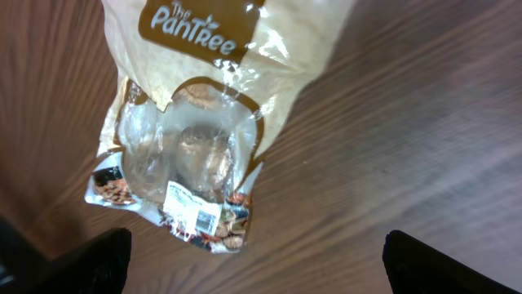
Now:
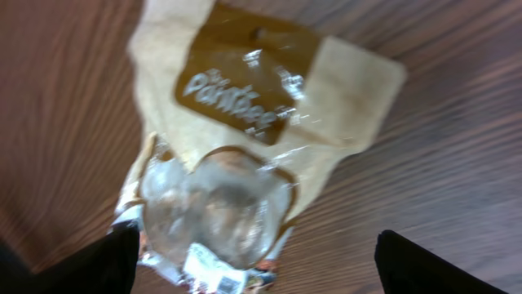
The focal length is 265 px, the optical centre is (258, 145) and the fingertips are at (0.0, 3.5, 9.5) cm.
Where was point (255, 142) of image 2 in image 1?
[219, 71]
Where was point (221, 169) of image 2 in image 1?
[190, 104]
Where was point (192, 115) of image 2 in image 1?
[158, 48]
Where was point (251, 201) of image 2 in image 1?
[220, 134]
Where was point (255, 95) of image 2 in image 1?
[216, 25]
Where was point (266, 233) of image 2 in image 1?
[236, 166]
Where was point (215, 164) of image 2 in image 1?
[184, 100]
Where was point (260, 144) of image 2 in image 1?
[224, 72]
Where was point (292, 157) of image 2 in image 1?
[255, 85]
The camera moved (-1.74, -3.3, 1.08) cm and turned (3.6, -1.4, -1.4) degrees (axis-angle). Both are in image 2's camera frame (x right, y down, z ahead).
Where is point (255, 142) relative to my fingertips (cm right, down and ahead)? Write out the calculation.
In image 1: (219, 71)
Lens distortion: small
With the camera's turn undone = (219, 71) rotated by (-3.6, 1.4, 1.4) degrees = (228, 88)
Parallax in y = 88 − 142 = -54 px
Pixels from centre = 88 − 145 = -57 px
Depth = (focal length × move down − pixels from centre × move ahead) / parallax = (265 × (-3.3) − (-57) × 1.08) / (-54) = (-874.5 − (-61.56)) / (-54) = -812.94 / (-54) = 15.1 cm
Right of the camera = (x − centre x) × depth / focal length = (255 − 258) × 15.1 / 265 = -0.2 cm
Down from the camera = (y − centre y) × depth / focal length = (142 − 145) × 15.1 / 265 = -0.2 cm
Offset = (right, down, depth) − fingertips = (-0.2, -0.2, 15.1) − (0.0, 3.5, 9.5) = (-0.2, -3.7, 5.6) cm
Between the fingers? no
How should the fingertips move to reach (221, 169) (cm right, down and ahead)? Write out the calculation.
In image 1: (190, 104)
Lens distortion: small
With the camera's turn undone = (190, 104) rotated by (-3.6, 1.4, 1.4) degrees = (198, 120)
Parallax in y = 120 − 169 = -49 px
Pixels from centre = 120 − 145 = -25 px
Depth = (focal length × move down − pixels from centre × move ahead) / parallax = (265 × (-3.3) − (-25) × 1.08) / (-49) = (-874.5 − (-27)) / (-49) = -847.5 / (-49) = 17.3 cm
Right of the camera = (x − centre x) × depth / focal length = (221 − 258) × 17.3 / 265 = -2.4 cm
Down from the camera = (y − centre y) × depth / focal length = (169 − 145) × 17.3 / 265 = 1.6 cm
Offset = (right, down, depth) − fingertips = (-2.4, 1.6, 17.3) − (0.0, 3.5, 9.5) = (-2.4, -1.9, 7.8) cm
Between the fingers? no
